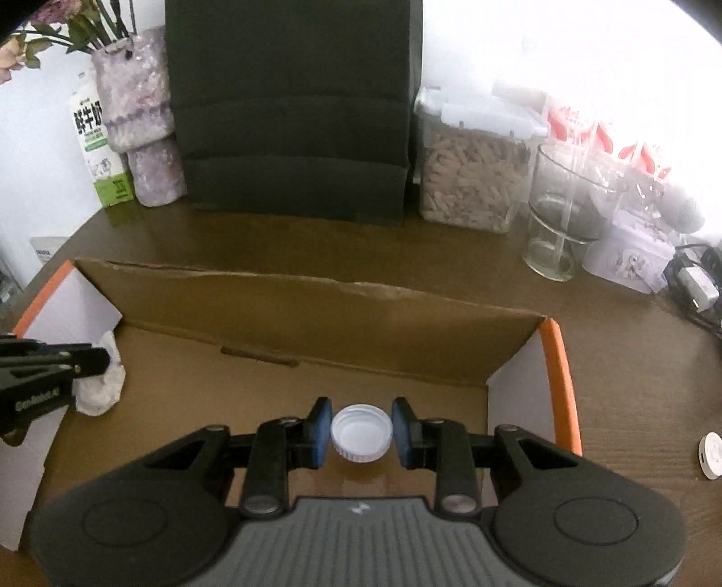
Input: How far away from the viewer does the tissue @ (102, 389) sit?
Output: About 6.9 inches.
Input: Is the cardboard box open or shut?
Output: Open
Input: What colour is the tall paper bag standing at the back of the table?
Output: The tall bag is a dark grey, almost black.
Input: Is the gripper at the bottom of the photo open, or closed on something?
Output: Closed on a white cap
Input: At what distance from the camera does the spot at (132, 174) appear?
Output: About 13.8 inches.
